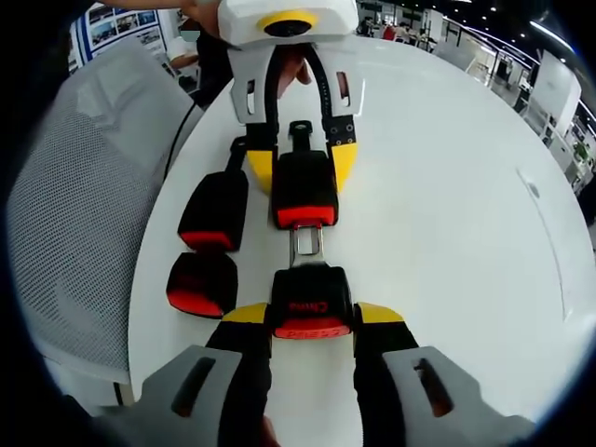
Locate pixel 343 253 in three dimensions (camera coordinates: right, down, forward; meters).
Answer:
(0.030, 0.023, 0.147)

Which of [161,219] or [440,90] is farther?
[440,90]

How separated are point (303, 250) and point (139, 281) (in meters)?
0.167

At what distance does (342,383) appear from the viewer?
9.8 cm

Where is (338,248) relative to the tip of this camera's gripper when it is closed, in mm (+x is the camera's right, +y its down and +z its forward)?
(23, -43, 24)

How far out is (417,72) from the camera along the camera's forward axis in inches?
15.39

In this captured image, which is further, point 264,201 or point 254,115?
point 264,201

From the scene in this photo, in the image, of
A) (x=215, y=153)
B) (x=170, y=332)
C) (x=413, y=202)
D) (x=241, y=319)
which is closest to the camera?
(x=241, y=319)

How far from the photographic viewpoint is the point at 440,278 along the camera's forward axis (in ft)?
0.422

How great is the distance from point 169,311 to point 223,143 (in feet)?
0.687

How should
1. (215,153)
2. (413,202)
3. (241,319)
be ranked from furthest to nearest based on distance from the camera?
(215,153)
(413,202)
(241,319)

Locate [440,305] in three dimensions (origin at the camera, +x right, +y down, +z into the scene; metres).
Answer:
(0.107, 0.065, 0.118)

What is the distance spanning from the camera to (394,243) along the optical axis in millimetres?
148

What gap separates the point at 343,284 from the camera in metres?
0.115

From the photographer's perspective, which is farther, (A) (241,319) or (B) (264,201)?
(B) (264,201)

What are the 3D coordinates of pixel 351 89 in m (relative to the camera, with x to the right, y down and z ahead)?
(0.034, -0.094, 0.113)

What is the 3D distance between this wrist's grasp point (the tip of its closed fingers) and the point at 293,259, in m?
0.040

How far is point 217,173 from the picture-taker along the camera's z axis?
0.165 metres

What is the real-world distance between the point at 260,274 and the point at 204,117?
0.309 meters

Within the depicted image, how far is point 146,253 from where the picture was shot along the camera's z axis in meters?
0.154

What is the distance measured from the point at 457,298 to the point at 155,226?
298mm

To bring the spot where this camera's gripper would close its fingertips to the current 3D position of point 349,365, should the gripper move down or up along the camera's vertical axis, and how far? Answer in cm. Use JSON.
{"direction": "down", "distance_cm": 3.3}

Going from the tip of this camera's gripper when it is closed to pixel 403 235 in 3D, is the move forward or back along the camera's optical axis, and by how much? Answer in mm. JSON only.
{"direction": "forward", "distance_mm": 26}

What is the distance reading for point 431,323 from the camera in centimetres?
11.2

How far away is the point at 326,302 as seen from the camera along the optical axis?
108mm

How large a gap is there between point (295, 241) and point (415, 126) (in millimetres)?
246

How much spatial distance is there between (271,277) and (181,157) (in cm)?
21.8
